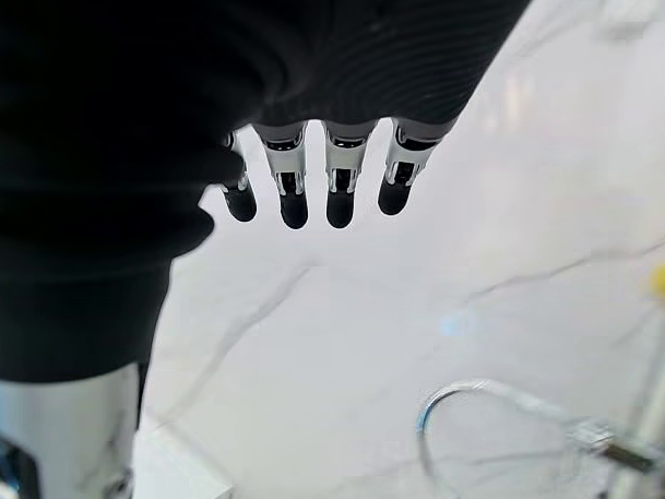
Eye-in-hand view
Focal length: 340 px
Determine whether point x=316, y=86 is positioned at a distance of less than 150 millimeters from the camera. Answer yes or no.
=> yes
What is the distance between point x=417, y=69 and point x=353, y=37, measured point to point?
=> 32 millimeters
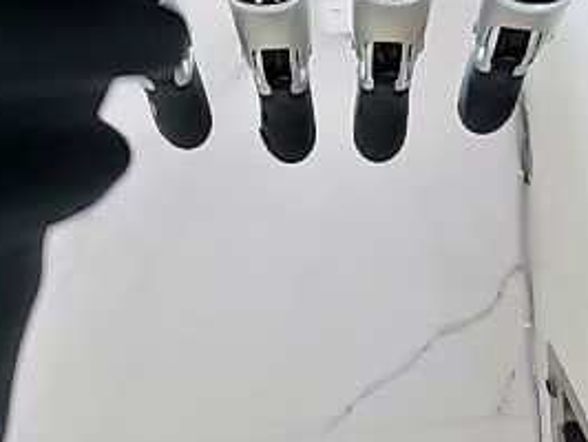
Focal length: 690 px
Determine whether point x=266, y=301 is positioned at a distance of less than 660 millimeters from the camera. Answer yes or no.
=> no
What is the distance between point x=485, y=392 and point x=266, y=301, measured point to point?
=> 341 millimeters
